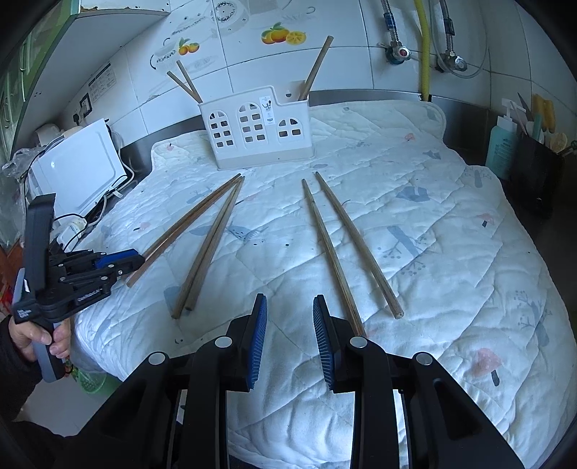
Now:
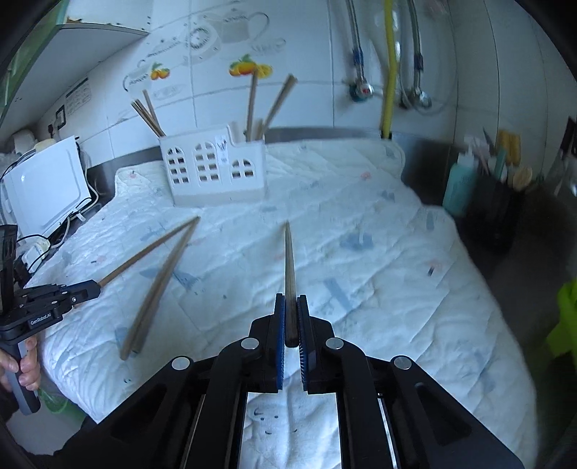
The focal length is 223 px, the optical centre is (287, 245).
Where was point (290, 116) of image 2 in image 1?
[329, 80]
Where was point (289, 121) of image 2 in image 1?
[328, 85]
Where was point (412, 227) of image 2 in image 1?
[461, 183]
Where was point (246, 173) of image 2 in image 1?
[293, 132]
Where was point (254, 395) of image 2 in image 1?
hidden
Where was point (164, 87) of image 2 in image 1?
[195, 61]
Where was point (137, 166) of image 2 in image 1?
[175, 138]
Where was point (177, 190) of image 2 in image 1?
[222, 154]
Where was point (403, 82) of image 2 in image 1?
[436, 46]
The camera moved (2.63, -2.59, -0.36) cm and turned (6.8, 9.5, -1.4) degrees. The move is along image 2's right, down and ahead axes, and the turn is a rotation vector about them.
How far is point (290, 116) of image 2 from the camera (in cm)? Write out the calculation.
In image 1: (329, 80)
Lens distortion: too large to triangulate
Depth ≈ 44.3 cm
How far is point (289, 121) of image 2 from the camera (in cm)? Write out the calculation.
In image 1: (328, 85)
Lens distortion: too large to triangulate
Depth ≈ 45.0 cm
